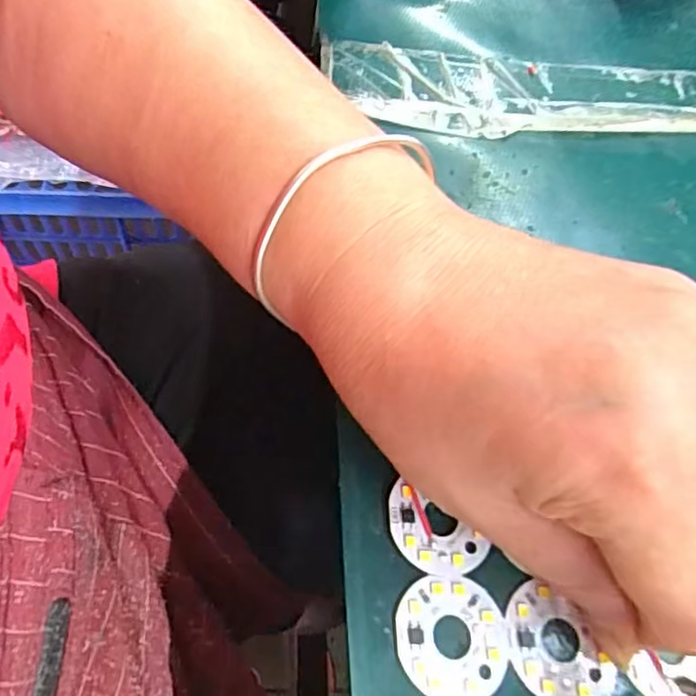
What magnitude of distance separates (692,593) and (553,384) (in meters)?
0.05

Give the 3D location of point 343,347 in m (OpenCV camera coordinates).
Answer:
(-0.002, -0.001, 0.164)

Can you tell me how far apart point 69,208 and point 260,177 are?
44.2 centimetres

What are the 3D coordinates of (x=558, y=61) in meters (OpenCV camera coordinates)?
(0.093, -0.130, 0.275)

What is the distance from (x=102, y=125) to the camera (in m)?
0.19

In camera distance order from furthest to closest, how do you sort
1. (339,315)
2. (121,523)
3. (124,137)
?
(121,523) → (124,137) → (339,315)

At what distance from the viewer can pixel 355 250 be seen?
16.3 centimetres

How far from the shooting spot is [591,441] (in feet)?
0.43

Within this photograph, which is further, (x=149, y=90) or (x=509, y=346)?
(x=149, y=90)

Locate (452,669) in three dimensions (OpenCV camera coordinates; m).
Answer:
(0.026, 0.085, 0.182)

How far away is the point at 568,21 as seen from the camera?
11.21 inches

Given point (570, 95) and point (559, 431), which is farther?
point (570, 95)

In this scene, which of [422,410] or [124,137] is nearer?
[422,410]

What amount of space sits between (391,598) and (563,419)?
8.4 centimetres

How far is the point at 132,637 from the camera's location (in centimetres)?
23.8

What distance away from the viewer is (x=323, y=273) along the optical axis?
0.17 m

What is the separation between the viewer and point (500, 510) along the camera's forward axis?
16.3 centimetres

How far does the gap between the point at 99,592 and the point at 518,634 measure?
0.463 ft

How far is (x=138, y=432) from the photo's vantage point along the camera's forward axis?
26.8cm

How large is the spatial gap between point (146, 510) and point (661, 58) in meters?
0.31

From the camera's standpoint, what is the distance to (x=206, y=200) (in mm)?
176

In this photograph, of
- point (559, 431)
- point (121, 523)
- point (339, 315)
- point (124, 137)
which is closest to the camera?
point (559, 431)

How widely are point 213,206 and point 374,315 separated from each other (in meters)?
0.06
